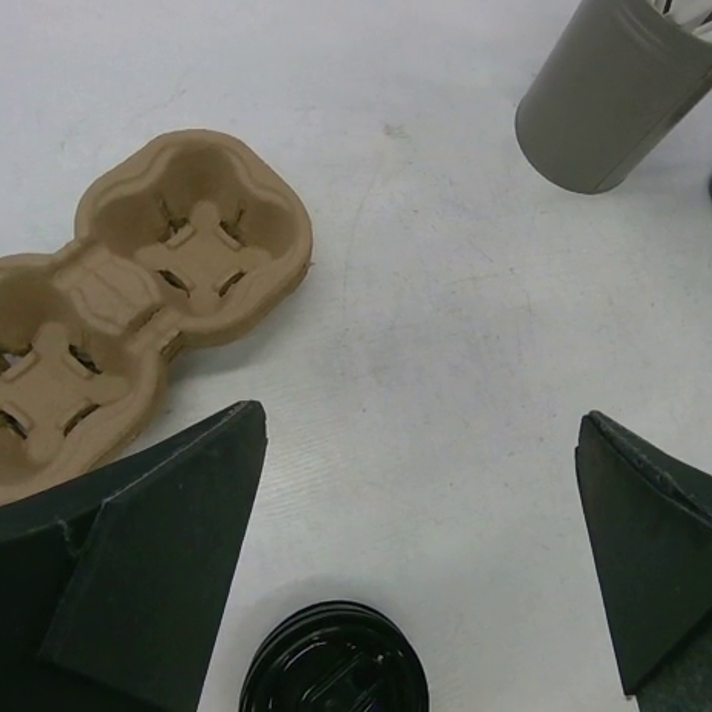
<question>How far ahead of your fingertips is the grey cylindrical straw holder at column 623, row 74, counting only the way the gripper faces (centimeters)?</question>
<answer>28.7</answer>
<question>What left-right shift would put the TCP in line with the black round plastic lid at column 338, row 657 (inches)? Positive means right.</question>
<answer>-1.7</answer>
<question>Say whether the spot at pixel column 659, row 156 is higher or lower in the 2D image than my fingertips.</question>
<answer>higher</answer>
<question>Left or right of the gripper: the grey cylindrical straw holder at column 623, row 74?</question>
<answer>right</answer>
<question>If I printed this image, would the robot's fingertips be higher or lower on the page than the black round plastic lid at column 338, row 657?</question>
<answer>higher</answer>
